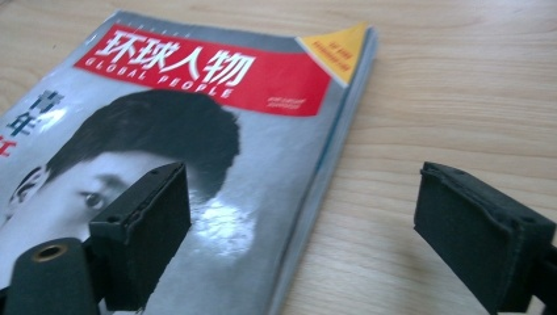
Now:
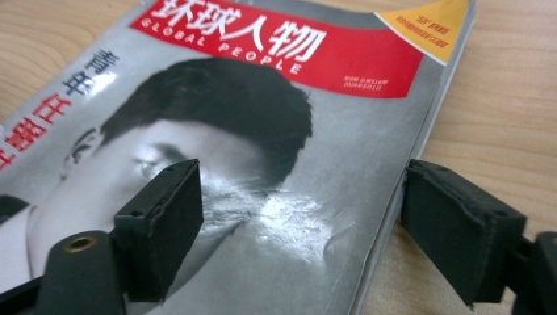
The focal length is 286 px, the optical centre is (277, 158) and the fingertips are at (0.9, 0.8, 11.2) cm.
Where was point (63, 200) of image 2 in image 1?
[8, 238]
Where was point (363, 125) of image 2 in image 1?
[282, 141]
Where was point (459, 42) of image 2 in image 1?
[356, 67]
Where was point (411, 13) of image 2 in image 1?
[325, 39]
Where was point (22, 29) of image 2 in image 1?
out of view
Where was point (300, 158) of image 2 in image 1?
[228, 175]
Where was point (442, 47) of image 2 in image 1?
[345, 71]
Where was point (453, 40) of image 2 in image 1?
[353, 65]
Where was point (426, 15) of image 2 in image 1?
[336, 41]
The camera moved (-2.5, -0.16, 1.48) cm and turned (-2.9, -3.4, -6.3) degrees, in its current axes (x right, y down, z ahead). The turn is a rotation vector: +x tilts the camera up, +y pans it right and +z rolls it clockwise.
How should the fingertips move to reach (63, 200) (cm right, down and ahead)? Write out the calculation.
Same point in image 1: (8, 238)
Lens distortion: small
With the camera's turn undone = (8, 238) rotated by (2.9, 3.4, 6.3) degrees = (35, 192)
Parallax in x = 35 - 63 = -28 px
Pixels from centre = 35 - 277 = -242 px
Depth = (focal length * move right - pixels from centre * move ahead) / parallax = (286 * (-2.5) - (-242) * 1.48) / (-28) = (-715 - (-358.16)) / (-28) = -356.84 / (-28) = 12.7 cm
Right of the camera = (x - centre x) * depth / focal length = (63 - 277) * 12.7 / 286 = -9.5 cm
Down from the camera = (y - centre y) * depth / focal length = (200 - 158) * 12.7 / 286 = 1.9 cm
From the fingertips = (right, down, depth) - fingertips = (-9.5, 1.9, 12.7) - (0.9, 0.8, 11.2) = (-10.4, 1.1, 1.5) cm
Between the fingers? no
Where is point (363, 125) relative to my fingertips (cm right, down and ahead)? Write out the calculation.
Same point in image 1: (282, 141)
Lens distortion: small
With the camera's turn undone = (282, 141) rotated by (2.9, 3.4, 6.3) degrees = (302, 128)
Parallax in x = 302 - 363 = -61 px
Pixels from centre = 302 - 277 = 25 px
Depth = (focal length * move right - pixels from centre * move ahead) / parallax = (286 * (-2.5) - 25 * 1.48) / (-61) = (-715 - 37) / (-61) = -752 / (-61) = 12.3 cm
Right of the camera = (x - centre x) * depth / focal length = (363 - 277) * 12.3 / 286 = 3.7 cm
Down from the camera = (y - centre y) * depth / focal length = (125 - 158) * 12.3 / 286 = -1.4 cm
From the fingertips = (right, down, depth) - fingertips = (3.7, -1.4, 12.3) - (0.9, 0.8, 11.2) = (2.8, -2.2, 1.1) cm
Between the fingers? no
